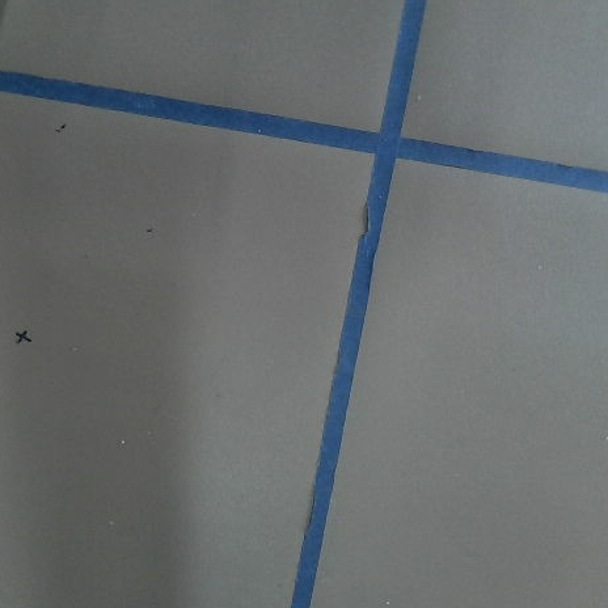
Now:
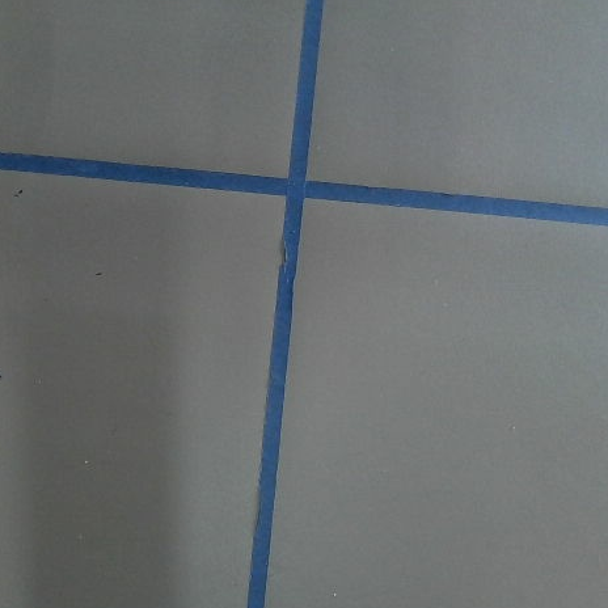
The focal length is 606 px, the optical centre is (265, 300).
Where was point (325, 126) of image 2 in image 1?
[429, 73]
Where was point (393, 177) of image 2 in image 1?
[504, 141]
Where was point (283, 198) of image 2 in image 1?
[372, 156]
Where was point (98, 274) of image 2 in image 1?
[149, 231]
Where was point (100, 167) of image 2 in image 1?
[158, 103]
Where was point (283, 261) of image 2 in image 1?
[365, 231]
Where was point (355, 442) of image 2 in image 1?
[427, 441]
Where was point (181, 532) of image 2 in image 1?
[224, 526]
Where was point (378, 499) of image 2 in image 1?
[446, 506]
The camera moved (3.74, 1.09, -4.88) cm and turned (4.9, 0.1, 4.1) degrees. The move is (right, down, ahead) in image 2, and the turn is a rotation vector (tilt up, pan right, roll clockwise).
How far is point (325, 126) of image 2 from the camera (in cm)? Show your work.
Same point in image 1: (429, 73)
Lens distortion: small
Corrected for the turn = (429, 73) rotated by (-4.9, -0.1, -4.1) degrees = (409, 120)
Disparity in x = 409 - 325 = 84 px
Pixels from centre = 409 - 265 = 144 px
Depth = (focal length · move right - pixels from centre · move ahead) / disparity = (606 · 3.74 - 144 · (-4.88)) / 84 = (2266.44 - (-702.72)) / 84 = 2969.16 / 84 = 35.3 cm
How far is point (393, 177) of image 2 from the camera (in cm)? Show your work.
Same point in image 1: (504, 141)
Lens distortion: small
Corrected for the turn = (504, 141) rotated by (-4.9, -0.1, -4.1) degrees = (488, 179)
Disparity in x = 488 - 393 = 95 px
Pixels from centre = 488 - 265 = 223 px
Depth = (focal length · move right - pixels from centre · move ahead) / disparity = (606 · 3.74 - 223 · (-4.88)) / 95 = (2266.44 - (-1088.24)) / 95 = 3354.68 / 95 = 35.3 cm
